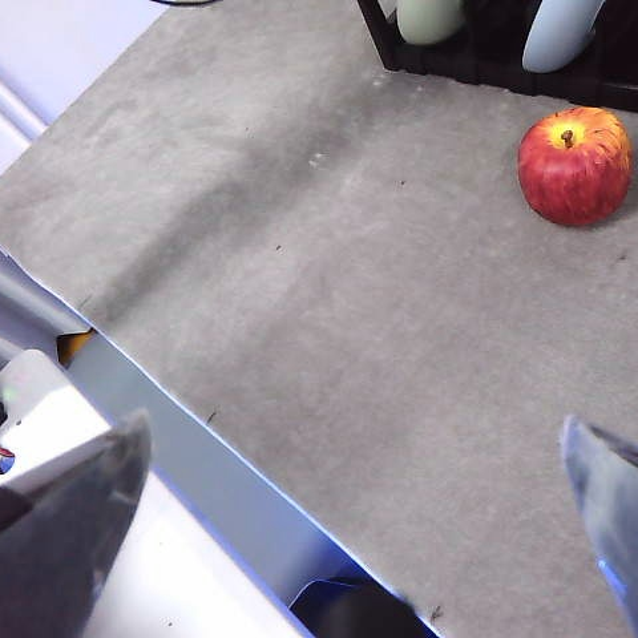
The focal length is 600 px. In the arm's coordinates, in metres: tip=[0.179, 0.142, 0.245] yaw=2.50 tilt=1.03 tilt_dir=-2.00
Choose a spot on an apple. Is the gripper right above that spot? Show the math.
Apple: pixel (576, 165)
Where the gripper would land: (503, 616)
Error right in the image ~ 0.085 m
Error up in the image ~ 0.237 m
Image right, in the arm's axes = (cos(yaw), sin(yaw)) = (cos(2.50), sin(2.50)) = (-0.801, 0.598)
Image up, in the arm's axes = (-sin(yaw), cos(yaw)) = (-0.598, -0.801)
Move = error right * image right + error up * image up = 0.085 * (-0.801, 0.598) + 0.237 * (-0.598, -0.801) = (-0.210, -0.139) m
New position = tip + move = (0.179, 0.142) + (-0.210, -0.139) = (-0.031, 0.003) m
Distance to move = sqrt((-0.210)**2 + (-0.139)**2) = 0.252 m
Lined up (within 0.02 m)? 0.252 >= 0.02, so no
